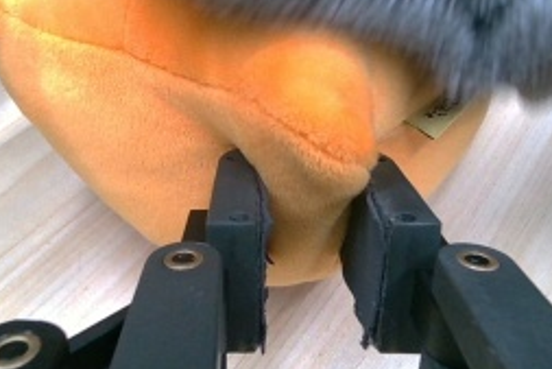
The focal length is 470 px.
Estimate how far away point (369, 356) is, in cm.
14.0
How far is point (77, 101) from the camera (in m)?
0.10
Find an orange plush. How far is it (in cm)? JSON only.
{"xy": [153, 84], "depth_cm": 9.8}
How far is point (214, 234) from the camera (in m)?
0.07
